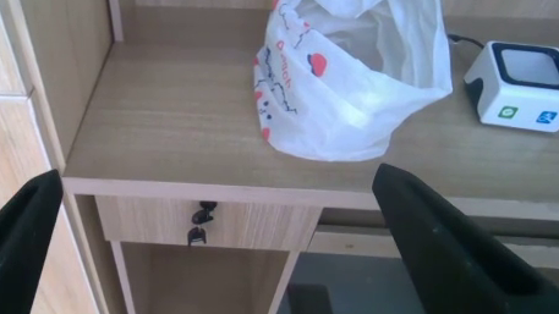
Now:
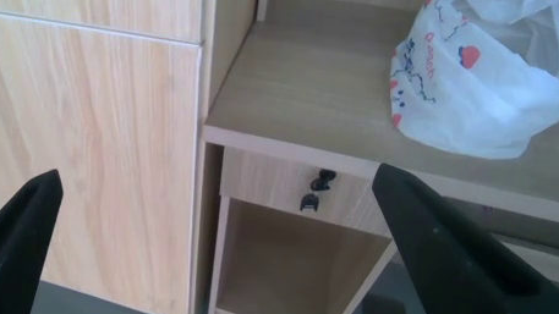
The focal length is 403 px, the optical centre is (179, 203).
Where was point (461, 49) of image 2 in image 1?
[310, 57]
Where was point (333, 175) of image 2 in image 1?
[213, 205]
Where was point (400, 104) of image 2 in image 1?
[267, 116]
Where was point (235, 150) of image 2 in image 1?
[106, 197]
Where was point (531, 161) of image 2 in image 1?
[396, 156]
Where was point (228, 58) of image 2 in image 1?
[81, 93]
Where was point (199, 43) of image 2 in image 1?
[26, 93]
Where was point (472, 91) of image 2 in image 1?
[327, 99]
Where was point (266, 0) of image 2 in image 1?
[119, 19]
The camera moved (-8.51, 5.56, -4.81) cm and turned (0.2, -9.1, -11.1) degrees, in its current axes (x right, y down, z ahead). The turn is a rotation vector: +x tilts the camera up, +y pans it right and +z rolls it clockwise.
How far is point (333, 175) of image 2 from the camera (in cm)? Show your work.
Same point in image 1: (213, 205)
Lens distortion: small
Without the rotation = (213, 205) rotated by (-0.2, 9.1, 11.1) degrees = (277, 219)
Parallax in x = 277 − 333 = -56 px
Pixels from centre = 277 − 179 = 98 px
Depth = (focal length × move right − pixels from centre × move ahead) ÷ parallax = (403 × (-8.51) − 98 × (-4.81)) ÷ (-56) = (-3429.53 − (-471.38)) ÷ (-56) = -2958.15 ÷ (-56) = 52.8 cm
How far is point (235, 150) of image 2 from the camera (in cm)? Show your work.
Same point in image 1: (106, 197)
Lens distortion: small
Without the rotation = (106, 197) rotated by (-0.2, 9.1, 11.1) degrees = (173, 191)
Parallax in x = 173 − 235 = -62 px
Pixels from centre = 173 − 179 = -6 px
Depth = (focal length × move right − pixels from centre × move ahead) ÷ parallax = (403 × (-8.51) − (-6) × (-4.81)) ÷ (-62) = (-3429.53 − 28.86) ÷ (-62) = -3458.39 ÷ (-62) = 55.8 cm
